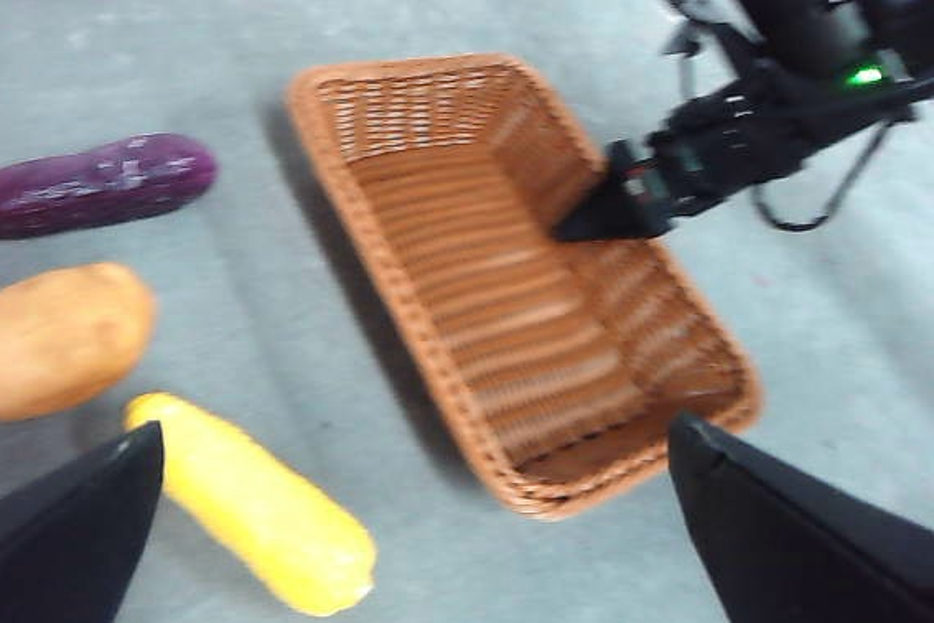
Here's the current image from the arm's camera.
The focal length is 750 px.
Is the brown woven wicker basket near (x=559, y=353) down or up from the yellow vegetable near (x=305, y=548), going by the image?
up
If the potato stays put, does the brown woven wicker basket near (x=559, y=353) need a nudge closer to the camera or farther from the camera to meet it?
closer
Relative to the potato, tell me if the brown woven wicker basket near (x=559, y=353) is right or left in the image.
right
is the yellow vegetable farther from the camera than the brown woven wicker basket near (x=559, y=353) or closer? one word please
closer
